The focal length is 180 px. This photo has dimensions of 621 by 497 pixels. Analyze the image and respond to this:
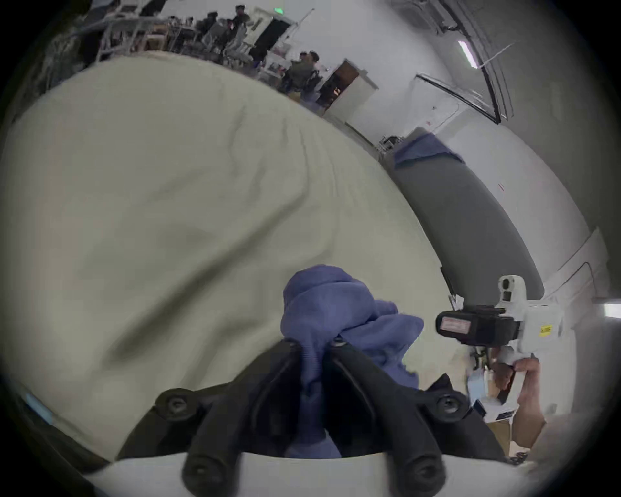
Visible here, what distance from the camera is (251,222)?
0.244 meters

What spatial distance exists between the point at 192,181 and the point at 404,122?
29.466 feet

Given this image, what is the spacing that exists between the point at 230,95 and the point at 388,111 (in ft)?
26.415

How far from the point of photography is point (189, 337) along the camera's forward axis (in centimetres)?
13.2

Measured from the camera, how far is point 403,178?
47.06 inches

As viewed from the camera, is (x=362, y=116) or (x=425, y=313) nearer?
(x=425, y=313)

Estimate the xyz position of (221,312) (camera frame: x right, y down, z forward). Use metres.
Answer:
(-0.089, 0.063, 0.163)

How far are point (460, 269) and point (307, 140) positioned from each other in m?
0.973

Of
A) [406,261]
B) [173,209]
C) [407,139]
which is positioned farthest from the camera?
[407,139]

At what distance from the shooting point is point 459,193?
0.834 metres

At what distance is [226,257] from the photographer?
0.647ft

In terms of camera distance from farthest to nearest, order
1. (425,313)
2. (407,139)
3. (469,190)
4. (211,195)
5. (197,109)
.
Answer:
(407,139)
(469,190)
(425,313)
(197,109)
(211,195)

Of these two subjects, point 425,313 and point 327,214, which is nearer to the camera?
point 327,214

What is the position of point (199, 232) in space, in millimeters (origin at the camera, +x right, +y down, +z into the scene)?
(-128, -19, 187)

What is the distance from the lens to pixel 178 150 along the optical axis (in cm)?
21.7

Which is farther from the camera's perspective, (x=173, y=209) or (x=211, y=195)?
(x=211, y=195)

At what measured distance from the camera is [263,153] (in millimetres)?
354

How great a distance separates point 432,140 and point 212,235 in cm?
150.3

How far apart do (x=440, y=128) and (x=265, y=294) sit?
859.5cm

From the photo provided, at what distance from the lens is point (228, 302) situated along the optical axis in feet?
0.568

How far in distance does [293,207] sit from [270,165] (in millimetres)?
111

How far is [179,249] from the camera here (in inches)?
6.43

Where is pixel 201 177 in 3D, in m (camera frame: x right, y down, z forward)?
(-0.158, -0.105, 0.225)
